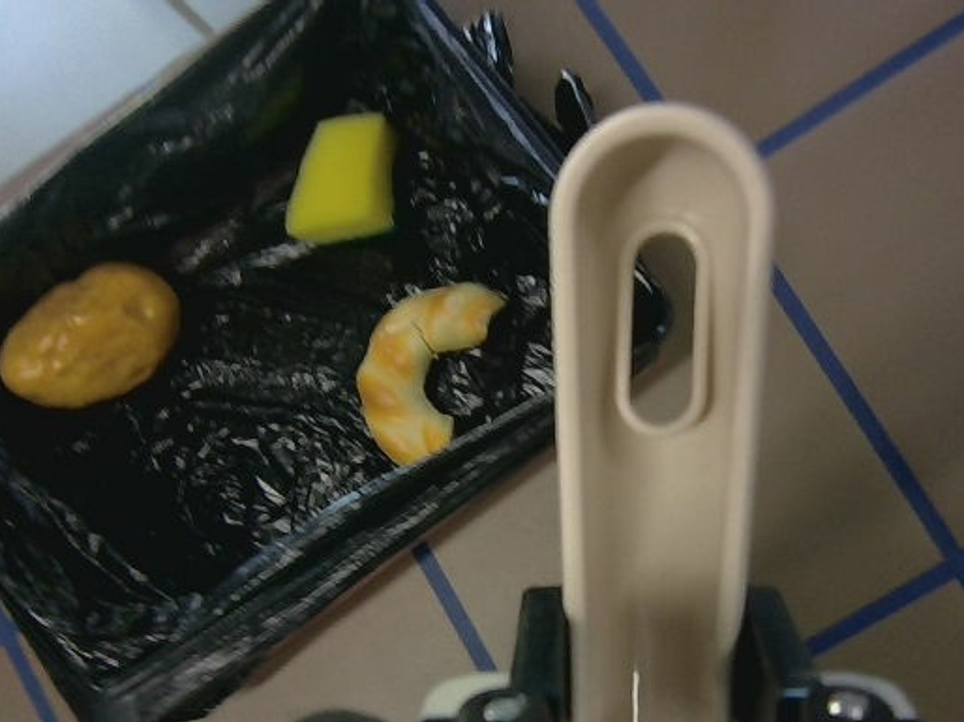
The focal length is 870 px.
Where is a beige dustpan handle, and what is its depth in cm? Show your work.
Pixel: (657, 496)
Opposite edges: (561, 471), (753, 471)
Size in the image = 753 - 561 = 192 px
Physical size: about 3.0 cm
Depth = focal length * physical size / size in the image = 870 * 3.0 / 192 = 13.6 cm
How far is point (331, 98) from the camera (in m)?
0.47
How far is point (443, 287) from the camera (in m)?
0.47
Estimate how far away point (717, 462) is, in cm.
14.0
